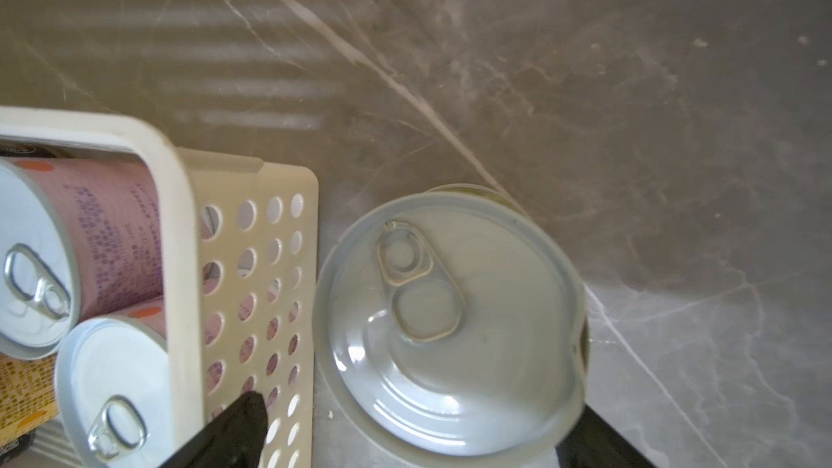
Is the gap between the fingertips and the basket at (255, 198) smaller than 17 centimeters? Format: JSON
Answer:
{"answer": true}
